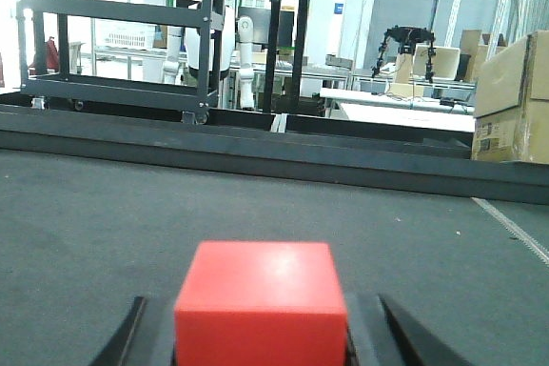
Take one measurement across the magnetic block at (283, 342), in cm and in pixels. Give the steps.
Real size: about 3.3 cm
Edges: (176, 342), (344, 342)
Apparent size = 344 - 176 = 168 px
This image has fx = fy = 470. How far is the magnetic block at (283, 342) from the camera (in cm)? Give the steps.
Depth = focal length * real size / apparent size = 470 * 3.3 / 168 = 9.2 cm
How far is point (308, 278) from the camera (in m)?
0.095
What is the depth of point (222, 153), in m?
0.971
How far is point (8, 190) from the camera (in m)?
0.785
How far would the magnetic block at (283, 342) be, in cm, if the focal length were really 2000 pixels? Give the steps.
Depth = focal length * real size / apparent size = 2000 * 3.3 / 168 = 39.3 cm
